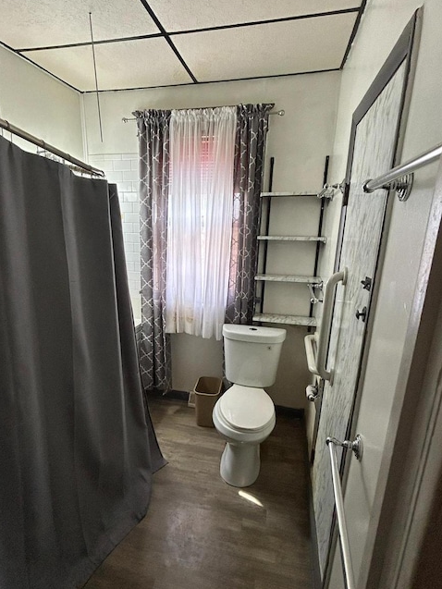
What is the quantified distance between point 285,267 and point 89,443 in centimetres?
175

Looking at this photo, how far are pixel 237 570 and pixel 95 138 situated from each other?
3012 mm

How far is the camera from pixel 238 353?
2.15 metres

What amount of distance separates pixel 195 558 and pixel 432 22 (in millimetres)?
2009

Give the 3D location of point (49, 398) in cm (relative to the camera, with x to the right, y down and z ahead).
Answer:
(-71, 43, 116)

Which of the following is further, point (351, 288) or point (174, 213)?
point (174, 213)

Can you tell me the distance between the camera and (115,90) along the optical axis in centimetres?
238

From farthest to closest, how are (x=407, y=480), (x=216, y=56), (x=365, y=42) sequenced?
(x=216, y=56) > (x=365, y=42) > (x=407, y=480)

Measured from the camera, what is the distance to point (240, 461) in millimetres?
1782

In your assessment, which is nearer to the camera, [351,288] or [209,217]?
[351,288]

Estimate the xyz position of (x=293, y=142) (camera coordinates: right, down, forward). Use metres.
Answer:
(0.50, -1.05, 2.23)

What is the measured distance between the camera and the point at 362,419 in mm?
857

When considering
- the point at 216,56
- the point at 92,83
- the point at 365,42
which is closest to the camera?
the point at 365,42

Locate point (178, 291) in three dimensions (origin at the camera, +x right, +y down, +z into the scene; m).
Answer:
(-0.36, -0.01, 2.43)

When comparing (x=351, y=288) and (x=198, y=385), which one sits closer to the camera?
(x=351, y=288)

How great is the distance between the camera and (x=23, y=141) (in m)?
1.94

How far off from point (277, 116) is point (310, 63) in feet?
1.06

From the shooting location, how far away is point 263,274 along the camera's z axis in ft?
7.83

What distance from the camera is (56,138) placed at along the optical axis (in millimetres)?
2209

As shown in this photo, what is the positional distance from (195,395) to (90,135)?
229 cm

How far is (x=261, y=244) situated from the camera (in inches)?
92.6

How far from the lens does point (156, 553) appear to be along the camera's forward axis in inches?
53.3

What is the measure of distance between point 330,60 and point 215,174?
93 cm
